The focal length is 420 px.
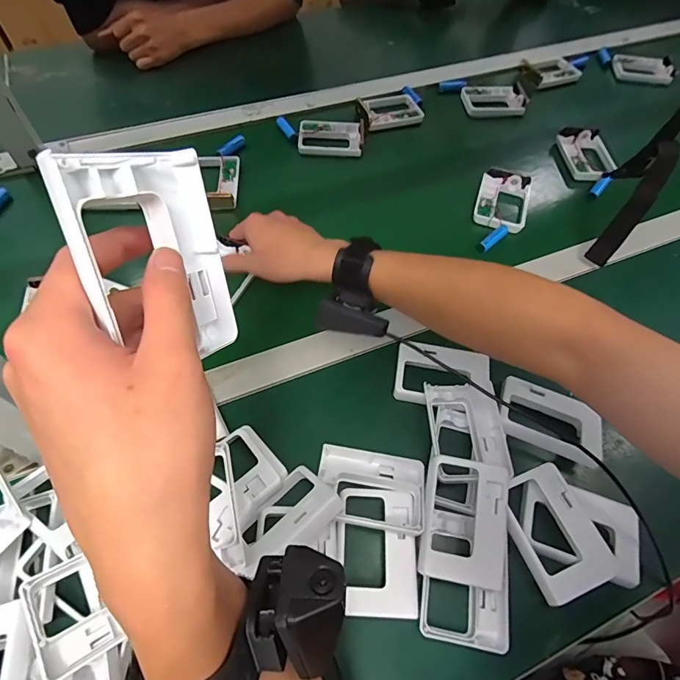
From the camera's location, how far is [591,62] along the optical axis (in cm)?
84.9

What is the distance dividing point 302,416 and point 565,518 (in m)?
0.244

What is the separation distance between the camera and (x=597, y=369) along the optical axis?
0.963 feet

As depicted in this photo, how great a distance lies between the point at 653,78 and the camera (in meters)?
0.802

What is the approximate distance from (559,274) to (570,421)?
238 mm

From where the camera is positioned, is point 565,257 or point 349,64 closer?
point 565,257

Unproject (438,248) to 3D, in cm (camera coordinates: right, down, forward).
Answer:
(13.0, -12.1, 55.6)

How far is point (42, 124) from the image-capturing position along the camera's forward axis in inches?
29.75

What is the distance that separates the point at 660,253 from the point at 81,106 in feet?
3.182

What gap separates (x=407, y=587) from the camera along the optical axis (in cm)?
33.0

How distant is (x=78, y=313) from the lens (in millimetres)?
150

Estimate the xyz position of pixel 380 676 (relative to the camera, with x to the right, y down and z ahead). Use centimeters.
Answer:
(3.0, 25.0, 31.2)

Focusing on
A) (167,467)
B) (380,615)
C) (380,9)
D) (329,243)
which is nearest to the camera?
(167,467)

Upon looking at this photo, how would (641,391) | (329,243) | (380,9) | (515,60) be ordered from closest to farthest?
(641,391), (329,243), (515,60), (380,9)

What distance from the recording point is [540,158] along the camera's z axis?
2.225ft

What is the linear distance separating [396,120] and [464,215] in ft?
0.763

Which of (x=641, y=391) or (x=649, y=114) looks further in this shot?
(x=649, y=114)

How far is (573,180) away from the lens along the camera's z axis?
0.639 meters

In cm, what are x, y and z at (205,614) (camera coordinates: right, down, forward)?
(-4.8, 9.8, 15.1)

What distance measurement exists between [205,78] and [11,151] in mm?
405

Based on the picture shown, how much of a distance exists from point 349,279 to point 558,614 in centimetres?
32.3

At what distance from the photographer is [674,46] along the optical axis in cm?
79.6

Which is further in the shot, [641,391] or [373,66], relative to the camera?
[373,66]
